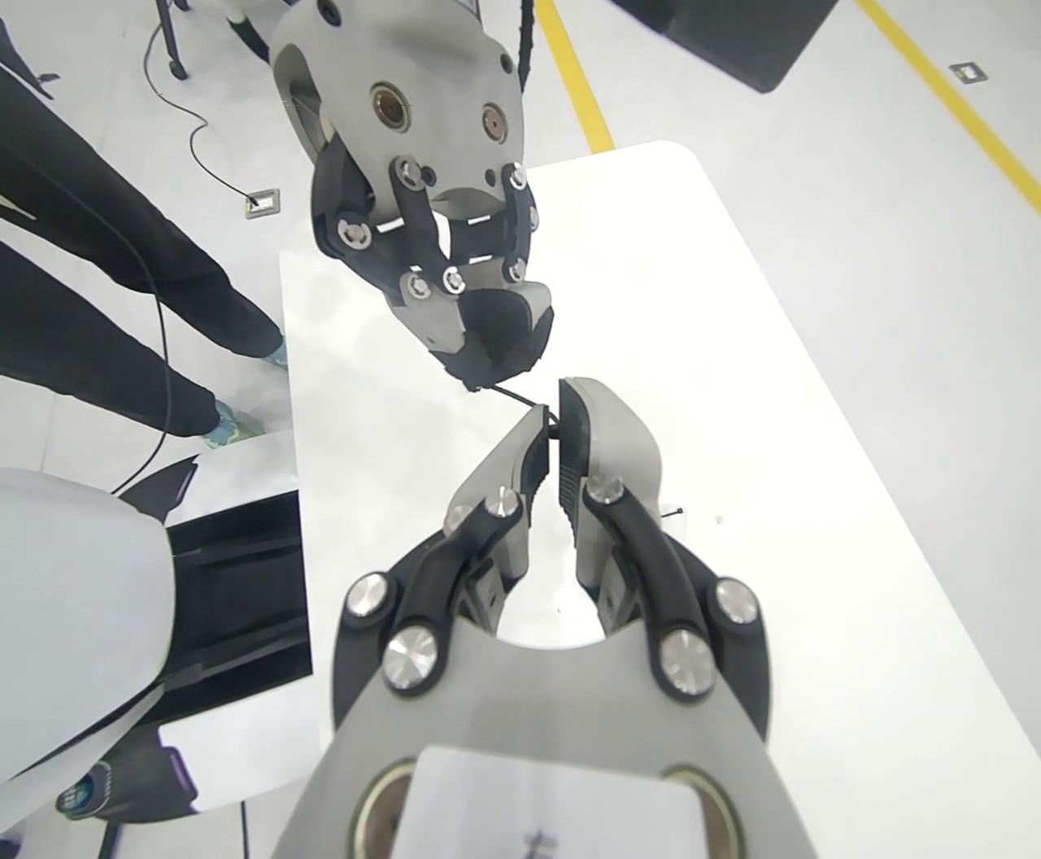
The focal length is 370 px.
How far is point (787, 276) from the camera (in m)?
1.303
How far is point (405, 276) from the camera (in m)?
0.129
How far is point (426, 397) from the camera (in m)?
0.416
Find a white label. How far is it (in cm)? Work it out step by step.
Pixel: (472, 806)
Opposite edges: (407, 802), (699, 802)
Size in pixels = 699 − 407 = 292 px
Physical size ≈ 3.7 cm
Distance from the camera = focal length × physical size / size in pixels = 370 × 3.7 / 292 = 4.7 cm
